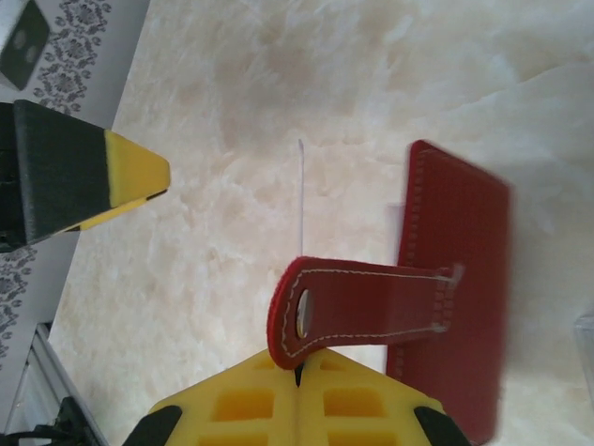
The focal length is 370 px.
**Question:** Work out whether point (297, 241) or point (66, 17) is the more distant one. Tell me briefly.
**Answer:** Depth comparison of point (297, 241) and point (66, 17): the farther is point (66, 17).

**Question:** Estimate how far from the lens point (489, 113) is. Tell me briefly.
**Answer:** The camera sees point (489, 113) at a depth of 22.3 cm.

**Question:** Is it the case that point (226, 38) lies farther from the camera than point (19, 381)? True or false?
**Answer:** false

**Question:** Order point (369, 210) and point (251, 104) by distance to the camera: which is closest? Tell me briefly.
**Answer:** Depth-wise, of point (369, 210) and point (251, 104), the nearer is point (369, 210).

**Question:** What's the 3D distance point (66, 17) to point (251, 104)? Tell me briefly.
**Answer:** The vector from point (66, 17) to point (251, 104) has a length of 44.1 cm.

